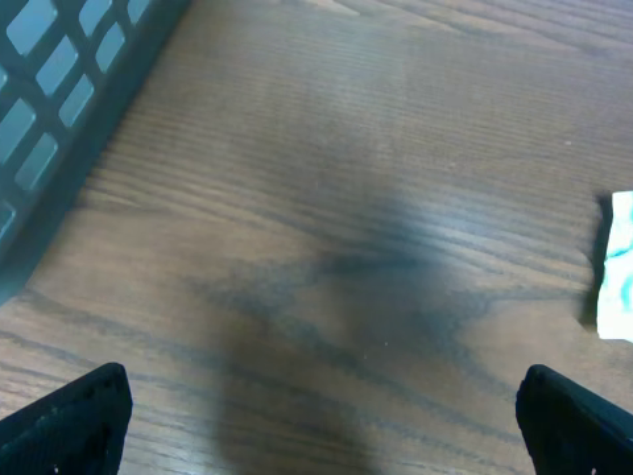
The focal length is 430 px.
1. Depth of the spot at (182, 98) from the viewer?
I'd estimate 0.273 m.
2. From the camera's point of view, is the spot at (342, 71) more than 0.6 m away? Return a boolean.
False
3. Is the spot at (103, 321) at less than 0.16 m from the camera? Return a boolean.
False
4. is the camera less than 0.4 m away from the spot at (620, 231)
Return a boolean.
True
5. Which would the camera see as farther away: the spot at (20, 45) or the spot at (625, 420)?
The spot at (20, 45) is the farther one.
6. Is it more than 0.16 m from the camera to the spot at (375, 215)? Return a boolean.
True
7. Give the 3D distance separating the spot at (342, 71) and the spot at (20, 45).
Around 0.183 m, point to point.
